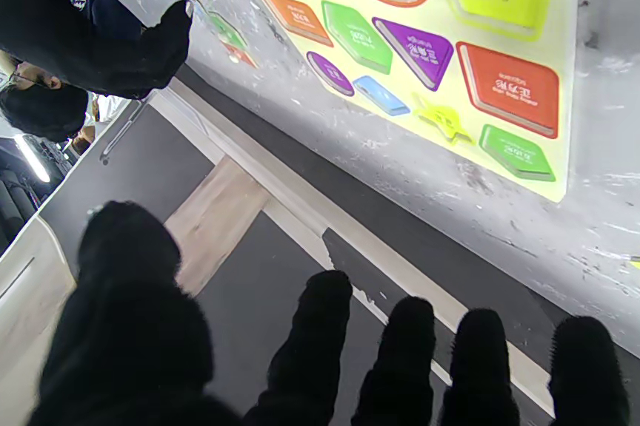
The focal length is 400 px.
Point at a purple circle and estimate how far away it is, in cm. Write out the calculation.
Pixel: (324, 68)
Edges: (308, 52), (352, 95)
Size in the image = √((352 - 308)² + (95 - 52)²) = 62 px
Physical size ≈ 4.4 cm
Depth = focal length × physical size / size in the image = 400 × 4.4 / 62 = 28.4 cm
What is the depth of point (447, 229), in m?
0.453
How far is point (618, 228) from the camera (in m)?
0.218
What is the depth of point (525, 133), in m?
0.201
